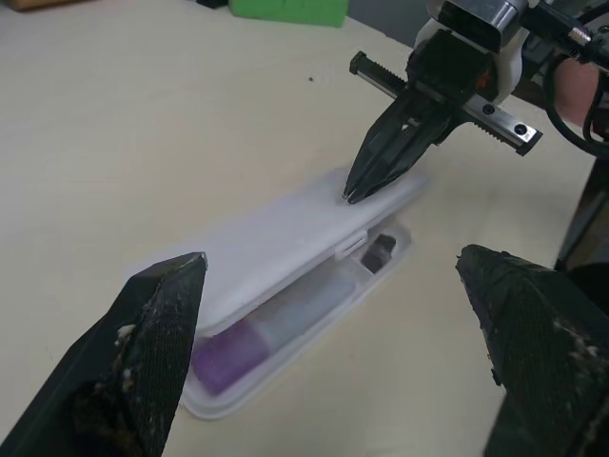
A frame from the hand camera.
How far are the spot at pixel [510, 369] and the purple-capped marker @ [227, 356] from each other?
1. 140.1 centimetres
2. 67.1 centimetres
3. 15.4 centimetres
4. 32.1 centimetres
3. 15.4 centimetres
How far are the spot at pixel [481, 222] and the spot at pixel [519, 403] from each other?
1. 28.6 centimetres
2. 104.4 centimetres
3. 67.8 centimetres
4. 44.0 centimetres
1. 28.6 centimetres
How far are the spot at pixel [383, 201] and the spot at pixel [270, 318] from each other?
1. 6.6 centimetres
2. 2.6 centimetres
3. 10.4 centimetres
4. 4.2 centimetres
3. 10.4 centimetres
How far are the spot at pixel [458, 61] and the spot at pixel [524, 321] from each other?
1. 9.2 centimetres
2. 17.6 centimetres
2. 17.6 centimetres
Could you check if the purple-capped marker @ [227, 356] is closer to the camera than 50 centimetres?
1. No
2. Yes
2. Yes
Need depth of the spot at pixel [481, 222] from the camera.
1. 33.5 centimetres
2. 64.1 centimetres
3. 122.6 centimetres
1. 33.5 centimetres
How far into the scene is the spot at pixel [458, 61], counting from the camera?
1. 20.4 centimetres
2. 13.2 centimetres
1. 20.4 centimetres
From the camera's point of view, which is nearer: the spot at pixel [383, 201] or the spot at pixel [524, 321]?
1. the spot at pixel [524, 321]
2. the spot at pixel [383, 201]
1. the spot at pixel [524, 321]
